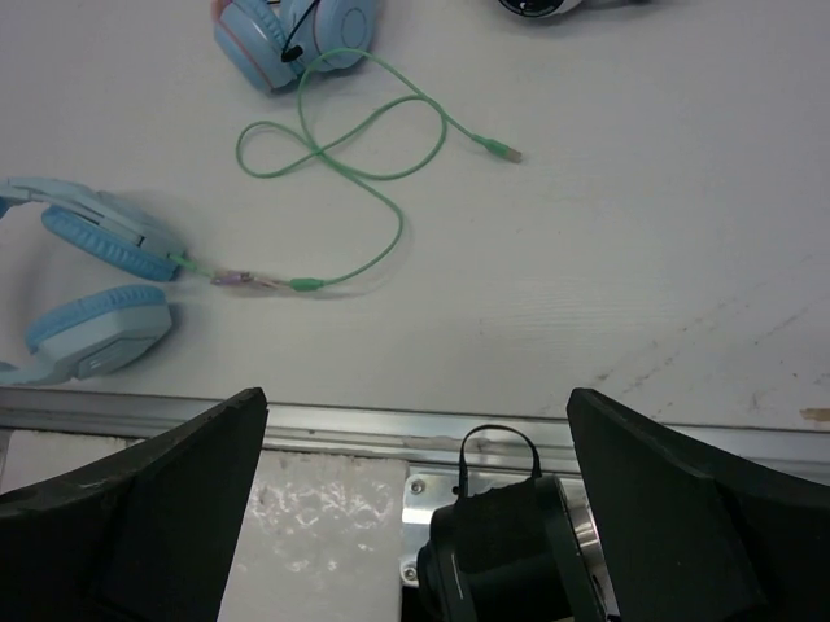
[request] Suppose the picture is rotated 360 degrees. Which side of the gripper would the light blue headphones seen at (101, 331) then be on, left or right?
[reply] left
[request] Say the padded cup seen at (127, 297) is blown leftward. Does it drift toward the edge or the middle of the image?
[reply] the edge
